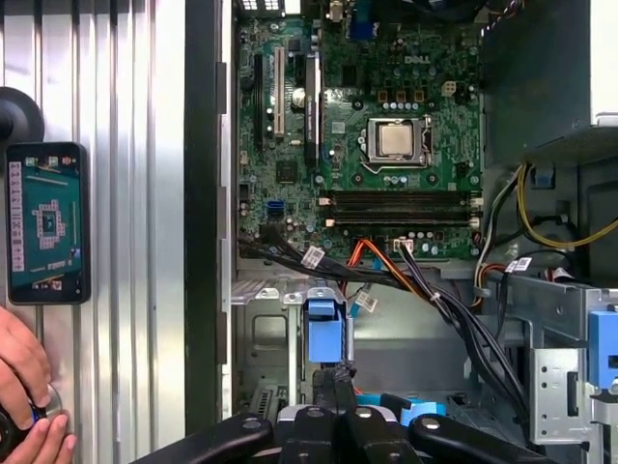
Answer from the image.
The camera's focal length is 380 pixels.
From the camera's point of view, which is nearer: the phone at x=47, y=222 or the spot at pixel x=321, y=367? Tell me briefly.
The spot at pixel x=321, y=367 sits closer.
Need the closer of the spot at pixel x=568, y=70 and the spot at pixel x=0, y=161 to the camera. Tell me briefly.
The spot at pixel x=568, y=70 is in front.
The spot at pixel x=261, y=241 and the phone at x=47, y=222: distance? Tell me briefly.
Straight line: 22.3 centimeters.
